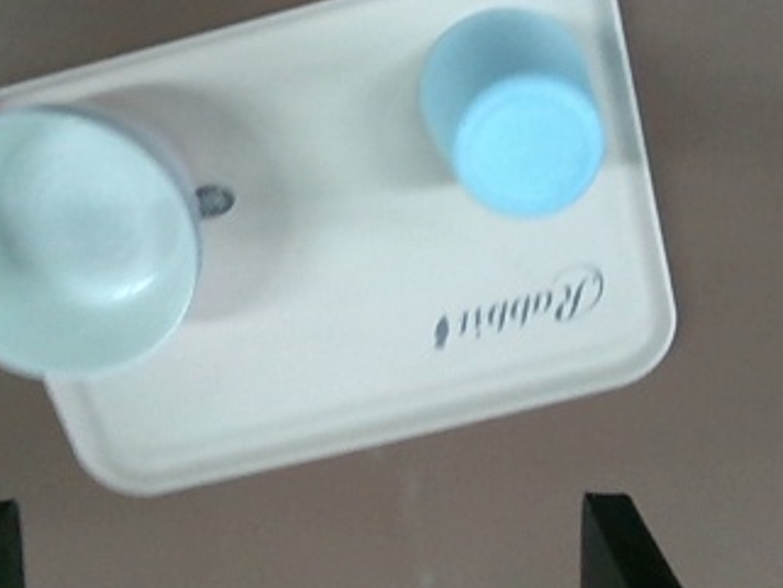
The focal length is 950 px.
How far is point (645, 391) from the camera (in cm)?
48.0
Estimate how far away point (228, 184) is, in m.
0.443
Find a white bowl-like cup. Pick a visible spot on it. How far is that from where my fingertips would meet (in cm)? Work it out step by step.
Where the fingertips would meet: pixel (306, 514), depth ≈ 16.4 cm
White bowl-like cup: pixel (54, 240), depth ≈ 43.4 cm
Ahead = object depth - fingertip depth = 43.4 - 16.4 = 27.0 cm
Right of the fingertips ≈ -13.3 cm
Down from the fingertips ≈ -2.4 cm
Total distance = √(ahead² + right² + down²) = √(27.0² + (-13.3)² + (-2.4)²) = 30.2 cm
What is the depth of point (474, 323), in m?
0.465
